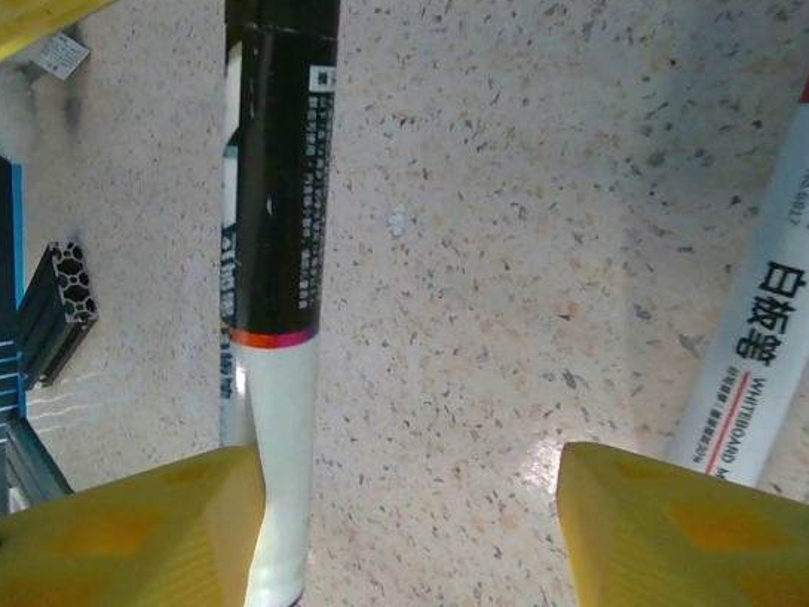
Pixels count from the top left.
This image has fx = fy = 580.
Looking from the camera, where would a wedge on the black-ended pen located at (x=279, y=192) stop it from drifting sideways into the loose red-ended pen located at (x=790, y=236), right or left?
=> right
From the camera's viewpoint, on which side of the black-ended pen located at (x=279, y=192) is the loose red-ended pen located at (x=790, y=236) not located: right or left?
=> left
